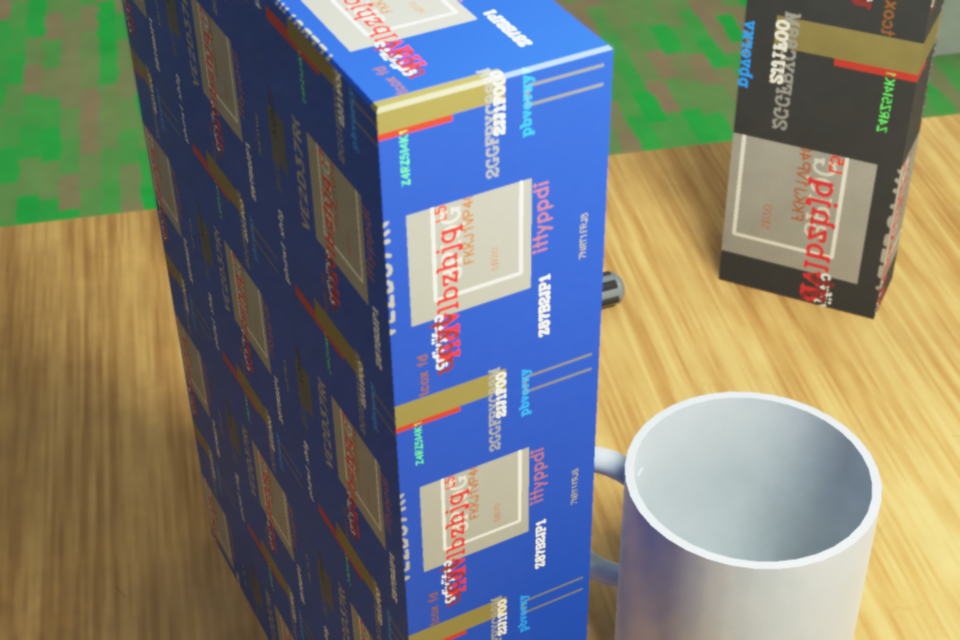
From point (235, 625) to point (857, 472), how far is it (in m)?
0.254

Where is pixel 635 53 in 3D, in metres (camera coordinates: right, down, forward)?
(0.224, -0.385, 2.268)

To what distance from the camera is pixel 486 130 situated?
1.144 ft

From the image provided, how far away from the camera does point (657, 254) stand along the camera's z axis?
83.3 centimetres

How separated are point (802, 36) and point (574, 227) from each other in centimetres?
37.4

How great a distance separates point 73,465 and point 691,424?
0.289m

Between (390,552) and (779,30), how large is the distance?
0.386m

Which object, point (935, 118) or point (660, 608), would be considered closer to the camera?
point (660, 608)

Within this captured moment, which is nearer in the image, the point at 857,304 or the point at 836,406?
the point at 836,406

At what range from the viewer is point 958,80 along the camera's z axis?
2196 mm

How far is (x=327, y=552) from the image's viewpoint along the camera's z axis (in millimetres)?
492

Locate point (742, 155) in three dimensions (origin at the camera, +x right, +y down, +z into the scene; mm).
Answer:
(128, -80, 765)

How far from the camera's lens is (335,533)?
1.560 feet

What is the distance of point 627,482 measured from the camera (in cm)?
55.6

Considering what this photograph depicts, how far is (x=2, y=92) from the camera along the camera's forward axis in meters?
2.202

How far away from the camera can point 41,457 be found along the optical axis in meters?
0.715

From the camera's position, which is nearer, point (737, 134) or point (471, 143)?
point (471, 143)
